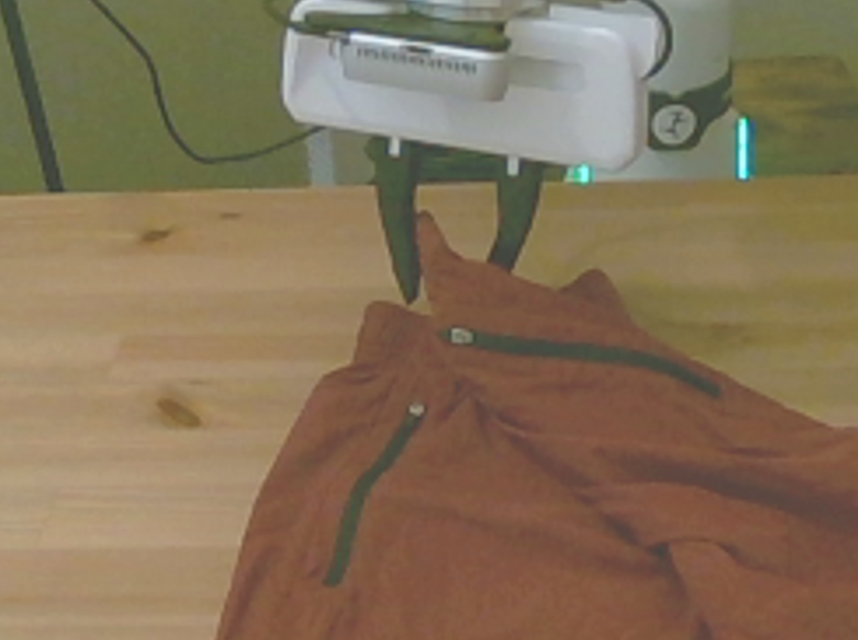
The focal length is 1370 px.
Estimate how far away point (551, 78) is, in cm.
70.1
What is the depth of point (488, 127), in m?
0.720
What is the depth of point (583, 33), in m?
0.685
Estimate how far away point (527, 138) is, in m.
0.714
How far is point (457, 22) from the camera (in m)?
0.693
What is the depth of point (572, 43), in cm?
68.8
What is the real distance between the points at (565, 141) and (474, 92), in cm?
5.5
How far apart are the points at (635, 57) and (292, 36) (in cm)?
18.5
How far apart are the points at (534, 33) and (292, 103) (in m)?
0.147
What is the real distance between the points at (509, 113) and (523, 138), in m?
0.015
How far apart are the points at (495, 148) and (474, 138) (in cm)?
1.2
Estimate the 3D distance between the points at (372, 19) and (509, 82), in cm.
8.0
